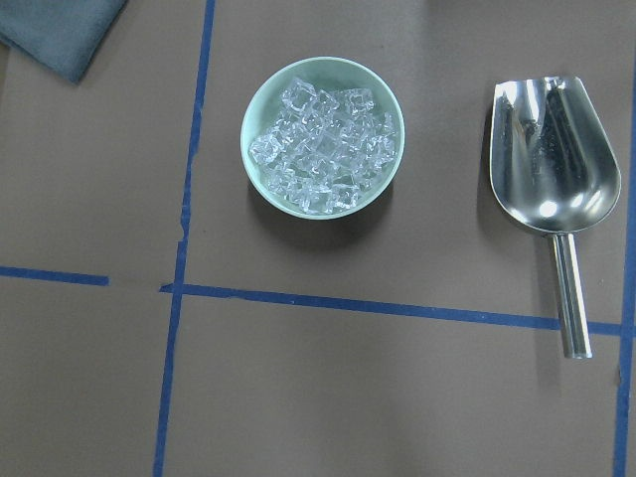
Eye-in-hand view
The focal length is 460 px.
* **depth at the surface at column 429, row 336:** 40.9 cm
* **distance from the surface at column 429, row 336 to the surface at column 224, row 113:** 28.6 cm
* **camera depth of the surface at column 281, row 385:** 42.3 cm
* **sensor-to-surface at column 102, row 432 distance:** 44.2 cm
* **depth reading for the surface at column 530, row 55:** 41.4 cm
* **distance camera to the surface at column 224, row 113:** 44.9 cm
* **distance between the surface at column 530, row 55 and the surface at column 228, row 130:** 28.7 cm
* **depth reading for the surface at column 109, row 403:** 44.3 cm
